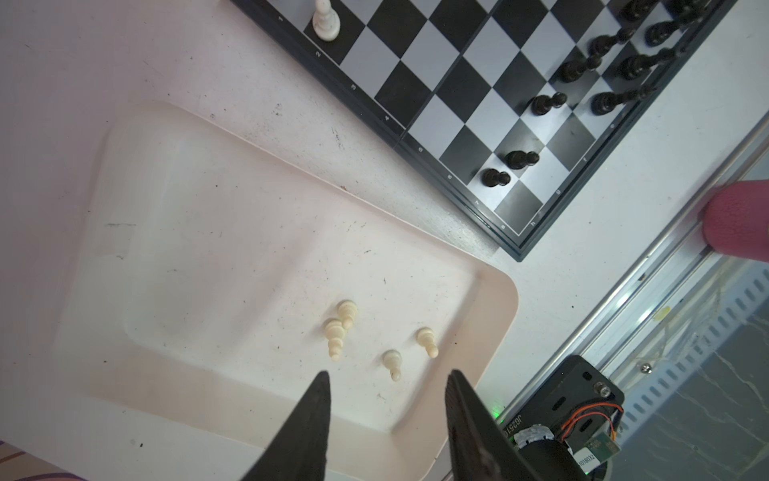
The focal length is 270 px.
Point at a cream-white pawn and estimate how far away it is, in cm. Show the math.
Position in the image: (425, 334)
Edge pixels: (423, 328), (430, 357)
Size in the image = sqrt((430 - 423)^2 + (357 - 328)^2) = 30 px
True size ≈ 2.3 cm
Depth = focal length * true size / size in the image = 270 * 2.3 / 30 = 20.7 cm
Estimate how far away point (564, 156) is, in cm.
19.3
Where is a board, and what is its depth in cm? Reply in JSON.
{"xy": [439, 69], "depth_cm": 17.3}
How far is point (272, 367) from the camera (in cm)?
22.6
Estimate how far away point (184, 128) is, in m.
0.178
